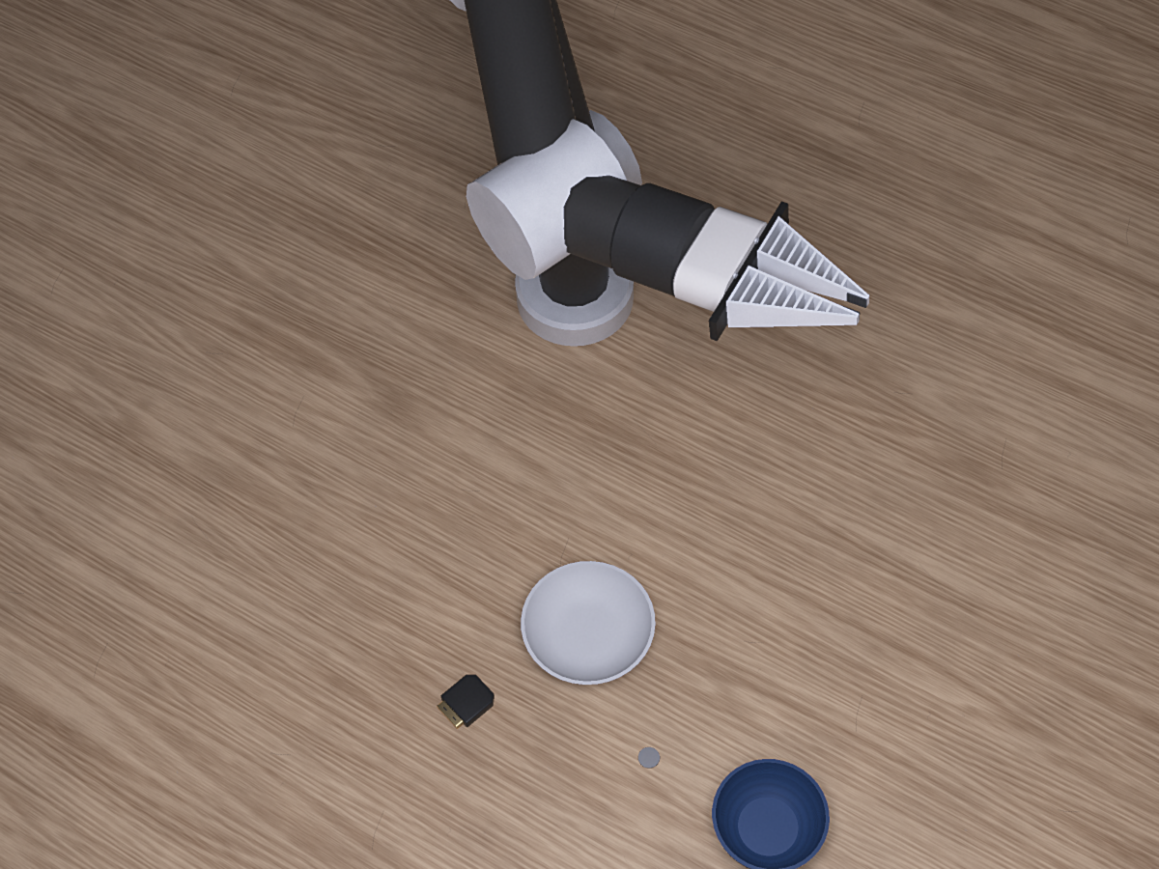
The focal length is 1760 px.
From the camera, how far is the plug at pixel (466, 701)? Answer: About 1.46 meters
Compare the spot at (688, 262) with the bowl at pixel (587, 623): which one is closer to the camera? Answer: The spot at (688, 262)
Can you tell if the spot at (791, 201) is more than 0.9 meters away from the camera? (yes/no) Answer: Yes
If I'm looking through this camera, how far away is the coin at pixel (648, 757)? Answer: About 1.44 meters
Please tell me the depth of the spot at (600, 544) as seen from the camera. Answer: About 1.54 meters
is the spot at (532, 627) closer than 0.65 meters to the camera
(yes/no) Answer: No
